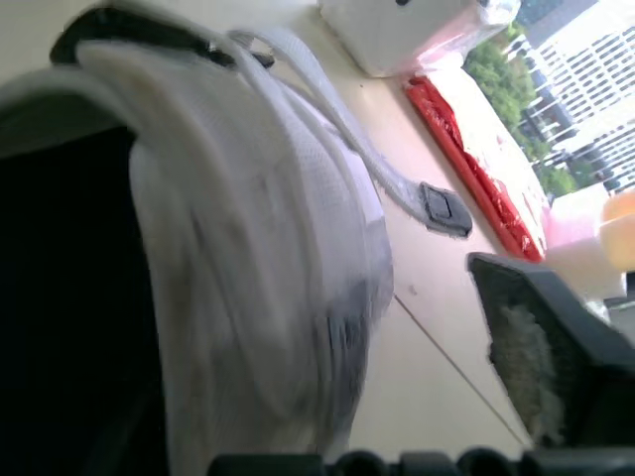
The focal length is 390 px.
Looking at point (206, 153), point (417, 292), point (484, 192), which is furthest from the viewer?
point (484, 192)

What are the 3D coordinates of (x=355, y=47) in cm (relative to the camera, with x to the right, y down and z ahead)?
(3.2, -16.6, 33.0)

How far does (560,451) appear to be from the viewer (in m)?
0.054

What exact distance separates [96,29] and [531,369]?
0.116m

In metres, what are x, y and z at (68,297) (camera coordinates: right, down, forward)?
(-0.059, 0.013, 0.090)

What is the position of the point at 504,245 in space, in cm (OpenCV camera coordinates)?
(19.5, 0.5, 40.5)

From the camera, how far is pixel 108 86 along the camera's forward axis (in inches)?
2.92

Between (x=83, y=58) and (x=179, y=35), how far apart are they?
0.80 inches

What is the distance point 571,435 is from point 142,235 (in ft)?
0.287

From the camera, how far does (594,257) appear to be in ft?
1.402

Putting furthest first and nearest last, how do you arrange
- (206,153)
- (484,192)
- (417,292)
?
(484,192) > (417,292) > (206,153)

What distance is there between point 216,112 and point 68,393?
2.63 inches

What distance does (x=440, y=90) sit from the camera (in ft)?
1.310

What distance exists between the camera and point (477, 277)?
96mm

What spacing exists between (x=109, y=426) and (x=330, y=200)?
61 millimetres

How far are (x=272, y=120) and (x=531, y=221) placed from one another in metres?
0.432

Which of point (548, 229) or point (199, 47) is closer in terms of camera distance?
point (199, 47)

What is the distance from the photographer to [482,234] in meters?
0.379

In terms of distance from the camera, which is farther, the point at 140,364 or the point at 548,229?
the point at 548,229

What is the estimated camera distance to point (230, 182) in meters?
0.072

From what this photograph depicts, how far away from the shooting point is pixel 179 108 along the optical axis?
7.2 centimetres

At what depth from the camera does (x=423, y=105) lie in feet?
1.271

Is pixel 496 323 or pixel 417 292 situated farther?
pixel 417 292
